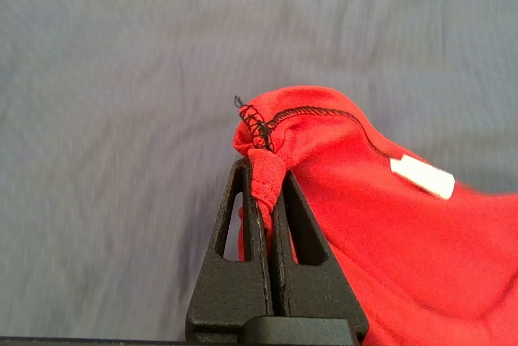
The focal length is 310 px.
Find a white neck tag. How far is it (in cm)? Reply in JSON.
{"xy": [421, 177], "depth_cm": 14.9}
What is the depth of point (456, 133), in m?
0.19
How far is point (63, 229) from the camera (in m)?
0.15
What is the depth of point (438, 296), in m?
0.14
